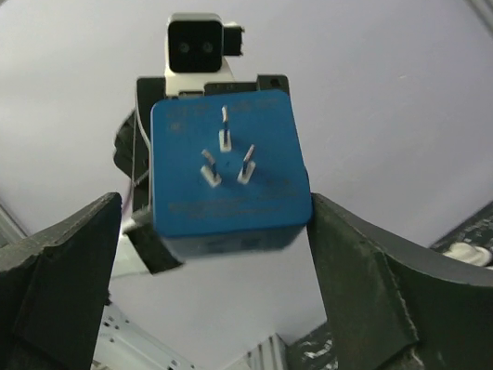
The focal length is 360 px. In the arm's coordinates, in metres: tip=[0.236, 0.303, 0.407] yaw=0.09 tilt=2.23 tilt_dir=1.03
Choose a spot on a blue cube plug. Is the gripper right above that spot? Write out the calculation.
Blue cube plug: pixel (229, 184)
Where the gripper would land: (211, 202)
Offset right in the picture ≈ 0.010 m
Offset up in the picture ≈ -0.011 m (as if seen from straight overhead; perspective puts the point's pixel above the landing spot)
Picture right, in the arm's axes = (cos(yaw), sin(yaw)) = (cos(0.09), sin(0.09)) = (0.996, 0.090)
Picture up, in the arm's axes = (-sin(yaw), cos(yaw)) = (-0.090, 0.996)
Move = offset right × picture right + offset up × picture up = 0.010 × (0.996, 0.090) + (-0.011) × (-0.090, 0.996) = (0.011, -0.010) m
New position = tip + move = (0.236, 0.303) + (0.011, -0.010) = (0.247, 0.293) m
Distance to move = √(0.011² + (-0.010)²) = 0.015 m
Lined up (within 0.02 m)? 0.015 < 0.02, so yes
